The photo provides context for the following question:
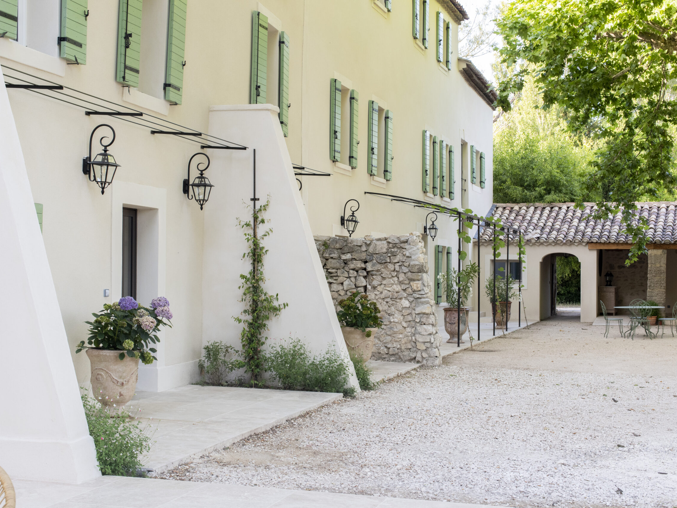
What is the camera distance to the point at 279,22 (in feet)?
32.9

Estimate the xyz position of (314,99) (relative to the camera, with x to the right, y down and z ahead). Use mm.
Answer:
(-367, -2402, 11288)

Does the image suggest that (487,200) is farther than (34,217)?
Yes

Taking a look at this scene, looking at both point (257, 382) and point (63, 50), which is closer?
point (63, 50)

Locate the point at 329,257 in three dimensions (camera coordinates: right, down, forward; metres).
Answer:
(-0.13, 0.05, 10.72)

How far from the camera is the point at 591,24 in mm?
10173

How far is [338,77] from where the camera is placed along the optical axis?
12.1 meters

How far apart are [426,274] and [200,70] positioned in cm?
444

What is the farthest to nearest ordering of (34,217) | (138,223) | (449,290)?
(449,290) → (138,223) → (34,217)

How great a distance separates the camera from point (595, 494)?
179 inches

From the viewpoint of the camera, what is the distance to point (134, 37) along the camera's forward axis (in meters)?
6.98

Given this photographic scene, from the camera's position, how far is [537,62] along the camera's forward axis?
458 inches

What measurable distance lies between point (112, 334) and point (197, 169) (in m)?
2.84

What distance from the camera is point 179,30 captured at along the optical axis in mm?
7590

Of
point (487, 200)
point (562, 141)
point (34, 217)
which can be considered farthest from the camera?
point (562, 141)

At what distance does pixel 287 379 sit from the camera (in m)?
8.01

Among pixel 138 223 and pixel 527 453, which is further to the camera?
pixel 138 223

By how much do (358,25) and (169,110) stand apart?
635cm

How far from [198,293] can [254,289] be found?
2.23ft

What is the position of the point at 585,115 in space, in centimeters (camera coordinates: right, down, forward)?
(394, -220, 1160)

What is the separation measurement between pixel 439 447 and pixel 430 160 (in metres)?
12.0

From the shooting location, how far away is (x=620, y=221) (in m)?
20.3

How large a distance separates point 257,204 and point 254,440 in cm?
316
